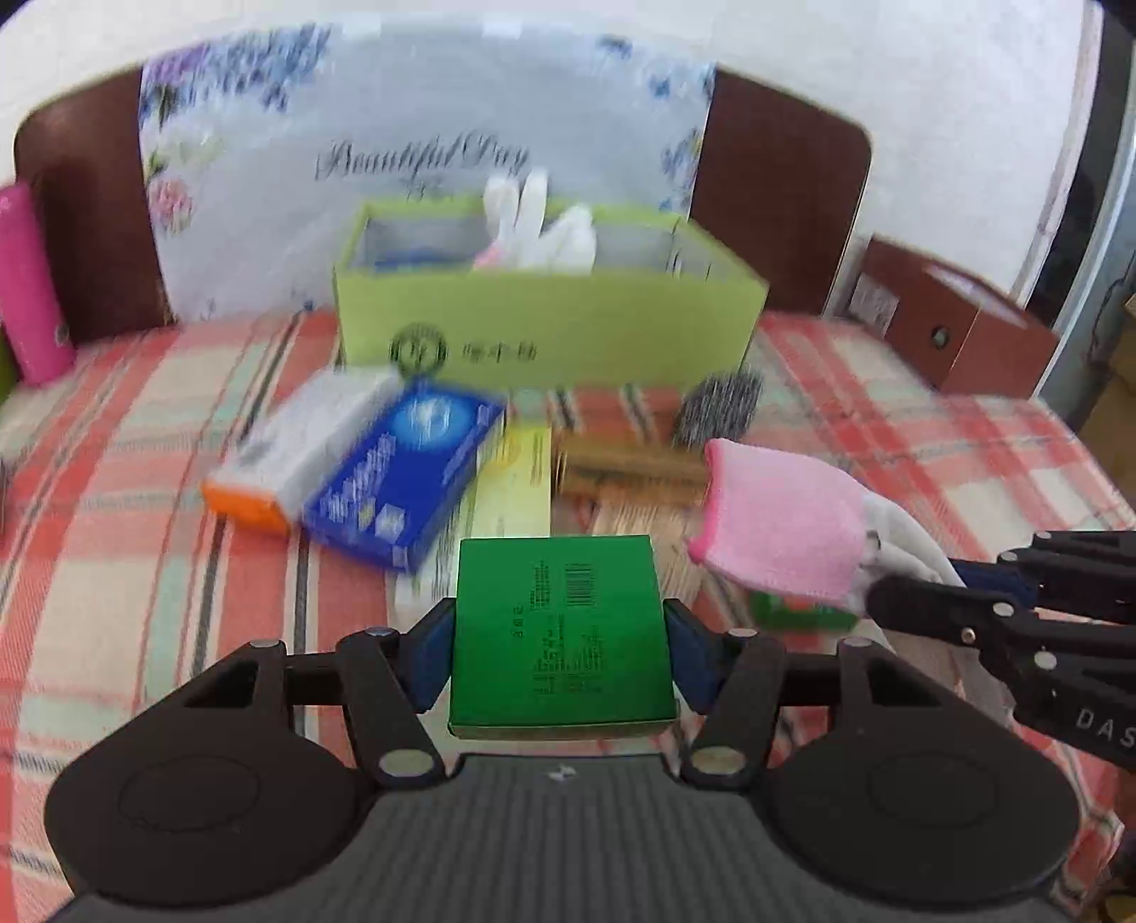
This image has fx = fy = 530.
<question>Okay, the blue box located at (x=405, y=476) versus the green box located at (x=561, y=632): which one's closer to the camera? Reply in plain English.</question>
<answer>Between the blue box located at (x=405, y=476) and the green box located at (x=561, y=632), the one that comes first in depth is the green box.</answer>
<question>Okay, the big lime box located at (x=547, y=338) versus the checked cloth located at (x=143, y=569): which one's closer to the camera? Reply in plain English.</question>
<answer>Between the big lime box located at (x=547, y=338) and the checked cloth located at (x=143, y=569), the one that comes first in depth is the checked cloth.</answer>
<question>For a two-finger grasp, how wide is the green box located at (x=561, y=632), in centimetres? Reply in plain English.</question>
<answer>The green box located at (x=561, y=632) is roughly 5.4 cm across.</answer>
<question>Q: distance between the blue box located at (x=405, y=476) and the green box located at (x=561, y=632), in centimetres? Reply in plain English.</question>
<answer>From the blue box located at (x=405, y=476) to the green box located at (x=561, y=632) it is 12.8 cm.</answer>
